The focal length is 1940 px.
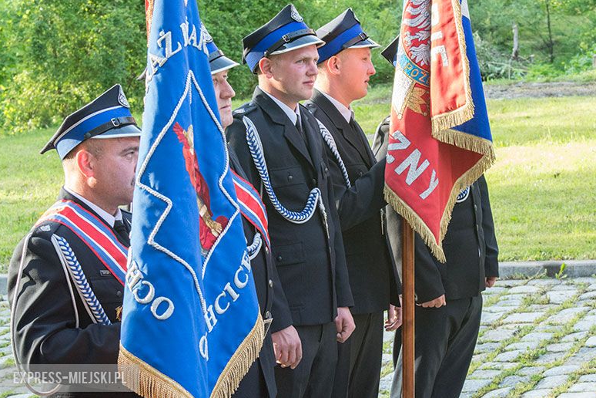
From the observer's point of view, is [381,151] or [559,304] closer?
[381,151]

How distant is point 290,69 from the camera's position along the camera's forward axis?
29.3 ft

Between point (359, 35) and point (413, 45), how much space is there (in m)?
0.60

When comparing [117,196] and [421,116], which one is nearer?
[117,196]

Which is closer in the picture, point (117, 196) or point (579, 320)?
point (117, 196)

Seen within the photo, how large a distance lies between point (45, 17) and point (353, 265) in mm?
33151

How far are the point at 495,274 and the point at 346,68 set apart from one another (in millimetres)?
1716

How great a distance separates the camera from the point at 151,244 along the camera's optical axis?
5.87 m

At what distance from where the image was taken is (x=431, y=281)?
9984mm

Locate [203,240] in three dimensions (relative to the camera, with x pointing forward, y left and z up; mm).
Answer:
(6484, 315, -138)

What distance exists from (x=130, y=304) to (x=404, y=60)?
4.14 metres

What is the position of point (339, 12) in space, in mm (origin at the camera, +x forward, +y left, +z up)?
(52812, -1142, 5062)

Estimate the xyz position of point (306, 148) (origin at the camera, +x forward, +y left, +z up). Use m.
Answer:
(9.02, -0.04, 0.23)

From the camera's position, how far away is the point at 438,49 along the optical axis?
9.48 m

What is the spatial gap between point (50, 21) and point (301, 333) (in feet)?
112

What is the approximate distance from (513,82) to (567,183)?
72.1 ft

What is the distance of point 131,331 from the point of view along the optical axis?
229 inches

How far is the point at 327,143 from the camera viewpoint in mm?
9594

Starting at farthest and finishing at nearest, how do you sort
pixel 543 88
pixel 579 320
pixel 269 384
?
pixel 543 88
pixel 579 320
pixel 269 384

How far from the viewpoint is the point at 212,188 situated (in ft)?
21.5

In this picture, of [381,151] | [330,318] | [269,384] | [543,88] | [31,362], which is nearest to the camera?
[31,362]

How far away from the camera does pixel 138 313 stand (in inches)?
229

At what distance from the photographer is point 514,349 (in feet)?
44.0
